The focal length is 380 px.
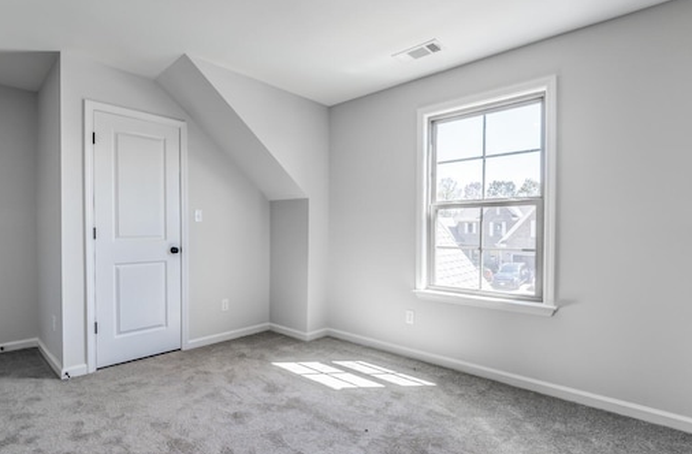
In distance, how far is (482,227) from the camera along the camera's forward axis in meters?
3.10

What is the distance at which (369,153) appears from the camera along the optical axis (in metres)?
3.74

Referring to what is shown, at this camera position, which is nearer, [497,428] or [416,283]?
[497,428]

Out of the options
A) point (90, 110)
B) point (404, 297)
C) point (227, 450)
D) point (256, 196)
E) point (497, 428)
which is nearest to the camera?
point (227, 450)

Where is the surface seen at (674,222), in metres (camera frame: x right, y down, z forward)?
(1.86, -0.02, 2.35)

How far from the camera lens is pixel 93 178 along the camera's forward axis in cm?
283

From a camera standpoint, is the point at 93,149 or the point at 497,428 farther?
the point at 93,149

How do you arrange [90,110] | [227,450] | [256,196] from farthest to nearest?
1. [256,196]
2. [90,110]
3. [227,450]

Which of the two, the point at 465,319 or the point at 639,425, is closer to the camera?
the point at 639,425

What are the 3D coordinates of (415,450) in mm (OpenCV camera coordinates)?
(351, 1168, 1999)

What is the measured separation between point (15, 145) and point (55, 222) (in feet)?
4.06

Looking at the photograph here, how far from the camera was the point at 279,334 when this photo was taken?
4.05 m

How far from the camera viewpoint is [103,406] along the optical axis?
2256 mm

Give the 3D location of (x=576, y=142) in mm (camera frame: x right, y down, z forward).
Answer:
(1498, -550, 2668)

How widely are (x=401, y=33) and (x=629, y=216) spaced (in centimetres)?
184

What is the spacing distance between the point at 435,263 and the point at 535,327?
888 mm

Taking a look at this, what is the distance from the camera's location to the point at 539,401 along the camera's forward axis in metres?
2.64

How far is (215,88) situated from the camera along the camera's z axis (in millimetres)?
3034

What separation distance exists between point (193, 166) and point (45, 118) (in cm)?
130

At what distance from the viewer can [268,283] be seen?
4219 millimetres

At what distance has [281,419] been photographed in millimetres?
2244

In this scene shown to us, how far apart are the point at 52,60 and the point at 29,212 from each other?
1.51 m

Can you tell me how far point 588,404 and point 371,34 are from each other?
2.81 m
